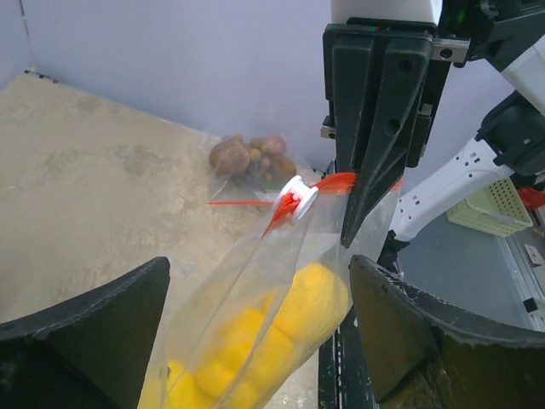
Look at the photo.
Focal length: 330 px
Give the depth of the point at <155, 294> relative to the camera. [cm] 12.9
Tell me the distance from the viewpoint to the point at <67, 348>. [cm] 7.5
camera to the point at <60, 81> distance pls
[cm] 76.1
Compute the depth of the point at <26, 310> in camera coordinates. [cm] 44.5
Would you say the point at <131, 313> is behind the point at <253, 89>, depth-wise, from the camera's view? No
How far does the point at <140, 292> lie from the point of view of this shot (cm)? 11.6
